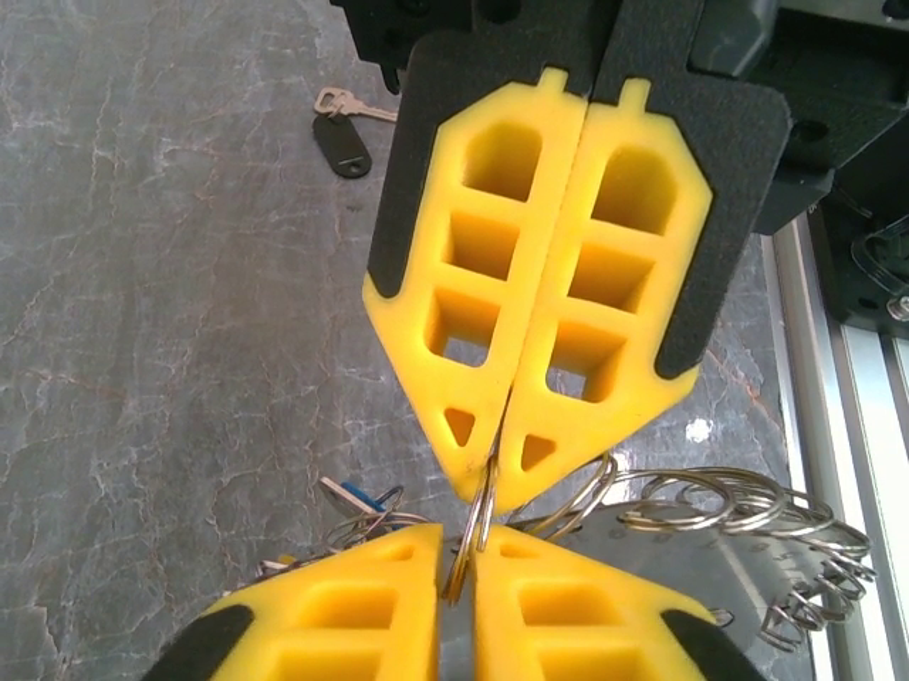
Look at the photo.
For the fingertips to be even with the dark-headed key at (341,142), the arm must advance 25.5 cm.
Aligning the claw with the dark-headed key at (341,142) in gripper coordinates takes 6.4 cm to the left and 3.7 cm up.
